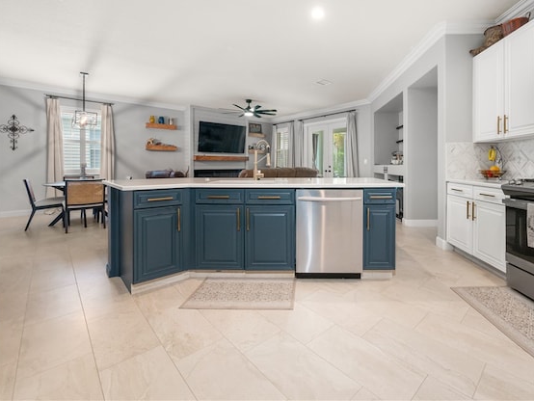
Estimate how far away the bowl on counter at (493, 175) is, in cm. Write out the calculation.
Edge pixels: (479, 172), (505, 172)
Real span ≈ 28.8 cm
Span in pixels = 505 - 479 = 26 px
Focal length ≈ 260 px
Depth = focal length · real span / span in pixels = 260 · 28.8 / 26 = 288.0 cm
